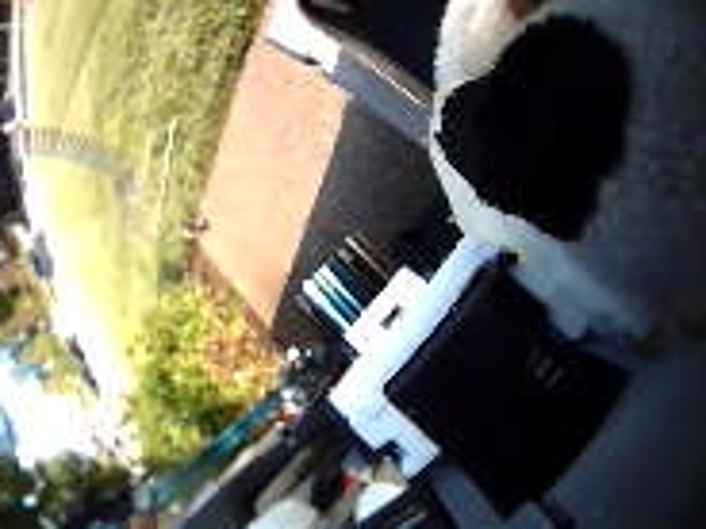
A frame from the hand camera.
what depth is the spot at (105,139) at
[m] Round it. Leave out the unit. 2.24
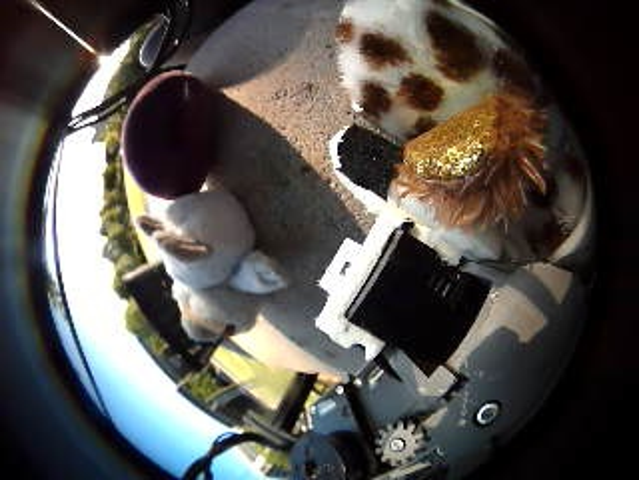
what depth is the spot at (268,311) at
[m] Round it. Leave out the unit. 0.17
